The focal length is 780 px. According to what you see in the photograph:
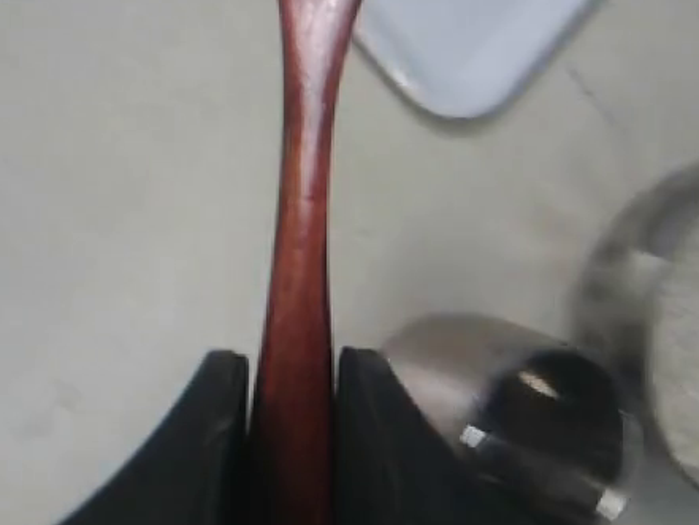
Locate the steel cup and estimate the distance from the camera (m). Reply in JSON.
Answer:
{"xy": [514, 414], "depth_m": 0.235}

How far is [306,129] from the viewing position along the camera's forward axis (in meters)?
0.111

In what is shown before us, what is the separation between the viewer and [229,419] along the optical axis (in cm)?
9.4

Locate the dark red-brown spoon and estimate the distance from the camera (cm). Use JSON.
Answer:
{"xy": [303, 151], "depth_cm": 11.0}

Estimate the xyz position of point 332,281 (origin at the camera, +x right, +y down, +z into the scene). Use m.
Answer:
(-0.006, 0.006, 0.269)

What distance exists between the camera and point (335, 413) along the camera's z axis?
107 mm

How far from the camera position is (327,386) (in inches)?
4.16

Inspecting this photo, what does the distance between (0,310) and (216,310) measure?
0.065 metres

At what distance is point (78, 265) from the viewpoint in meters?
0.233

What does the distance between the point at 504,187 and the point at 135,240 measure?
0.451 ft

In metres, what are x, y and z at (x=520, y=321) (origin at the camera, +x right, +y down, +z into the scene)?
(0.065, 0.022, 0.306)

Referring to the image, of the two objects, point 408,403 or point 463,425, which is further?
point 463,425

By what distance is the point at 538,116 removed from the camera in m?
0.297

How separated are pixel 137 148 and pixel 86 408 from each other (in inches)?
3.19

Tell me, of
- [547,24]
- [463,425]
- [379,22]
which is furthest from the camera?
[547,24]

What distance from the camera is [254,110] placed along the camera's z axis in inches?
9.86

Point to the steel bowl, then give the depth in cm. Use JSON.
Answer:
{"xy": [611, 286], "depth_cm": 30.7}

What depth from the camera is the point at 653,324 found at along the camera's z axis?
278 millimetres

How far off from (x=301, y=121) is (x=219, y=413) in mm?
42

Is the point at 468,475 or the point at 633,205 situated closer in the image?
the point at 468,475
